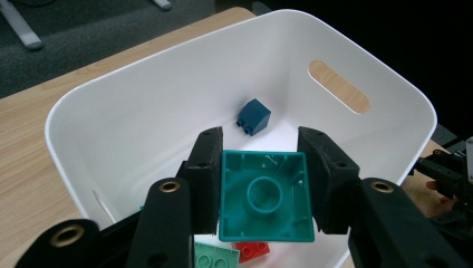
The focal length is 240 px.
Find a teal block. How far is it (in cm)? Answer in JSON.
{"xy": [264, 195], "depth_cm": 8.8}
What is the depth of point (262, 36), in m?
0.258
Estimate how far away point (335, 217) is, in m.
0.076
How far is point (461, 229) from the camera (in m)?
0.236
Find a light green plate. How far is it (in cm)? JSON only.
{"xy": [216, 255], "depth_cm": 22.8}
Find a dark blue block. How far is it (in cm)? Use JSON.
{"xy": [253, 117], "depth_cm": 31.7}
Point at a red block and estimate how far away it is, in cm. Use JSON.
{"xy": [253, 249], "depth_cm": 24.0}
